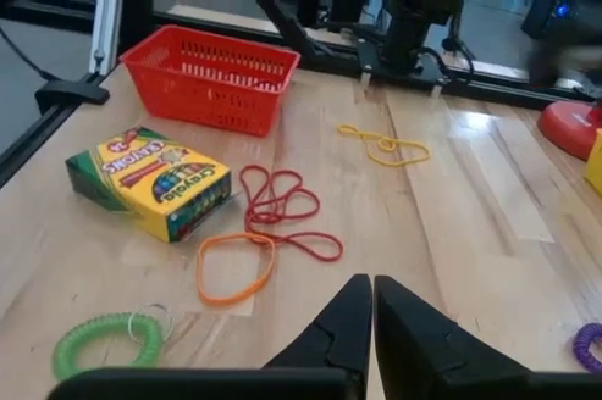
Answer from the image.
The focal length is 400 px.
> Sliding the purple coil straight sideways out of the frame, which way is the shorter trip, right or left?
Right
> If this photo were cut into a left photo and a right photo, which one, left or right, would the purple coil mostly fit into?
Right
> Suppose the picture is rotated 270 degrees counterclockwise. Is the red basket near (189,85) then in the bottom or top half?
Top
